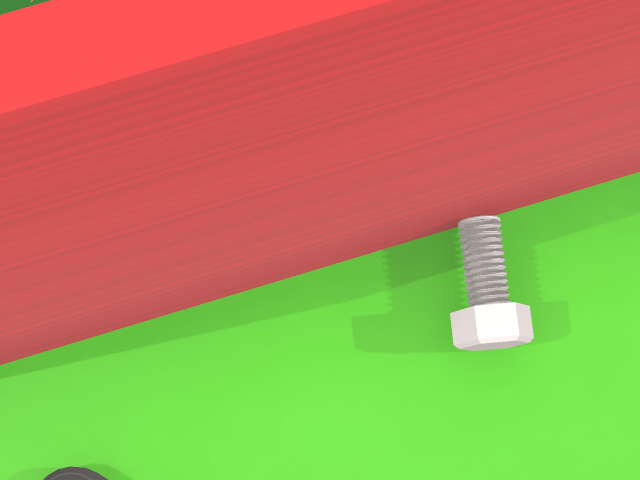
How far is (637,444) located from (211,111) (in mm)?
184

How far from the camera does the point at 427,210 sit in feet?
0.94

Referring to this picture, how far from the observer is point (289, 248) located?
11.02 inches

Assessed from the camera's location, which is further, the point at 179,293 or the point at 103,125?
the point at 179,293

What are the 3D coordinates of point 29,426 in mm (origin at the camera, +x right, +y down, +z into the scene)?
(-79, 51, 308)

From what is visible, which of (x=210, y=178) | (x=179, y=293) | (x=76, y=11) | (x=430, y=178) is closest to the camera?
(x=76, y=11)

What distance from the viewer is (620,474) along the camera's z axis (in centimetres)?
30.4

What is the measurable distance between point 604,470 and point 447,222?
3.11 inches

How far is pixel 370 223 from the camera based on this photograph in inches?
11.03

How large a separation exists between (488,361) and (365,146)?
11.5 cm

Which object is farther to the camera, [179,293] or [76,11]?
[179,293]

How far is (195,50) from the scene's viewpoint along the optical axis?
0.492 feet

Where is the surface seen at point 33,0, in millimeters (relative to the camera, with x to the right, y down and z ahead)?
(-69, -58, 271)

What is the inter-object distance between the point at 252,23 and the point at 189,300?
0.16m

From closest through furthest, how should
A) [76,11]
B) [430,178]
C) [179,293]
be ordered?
[76,11], [430,178], [179,293]

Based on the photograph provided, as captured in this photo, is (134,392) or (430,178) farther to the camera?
(134,392)

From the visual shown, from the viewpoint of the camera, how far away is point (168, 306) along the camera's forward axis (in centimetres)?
30.4

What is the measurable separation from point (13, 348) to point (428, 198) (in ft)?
0.38

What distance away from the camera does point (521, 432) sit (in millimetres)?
306

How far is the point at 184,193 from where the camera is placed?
0.683ft

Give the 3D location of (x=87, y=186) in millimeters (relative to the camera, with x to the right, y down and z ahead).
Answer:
(-39, -9, 188)

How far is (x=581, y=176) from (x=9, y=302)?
0.499 feet

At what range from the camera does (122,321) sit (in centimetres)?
30.5
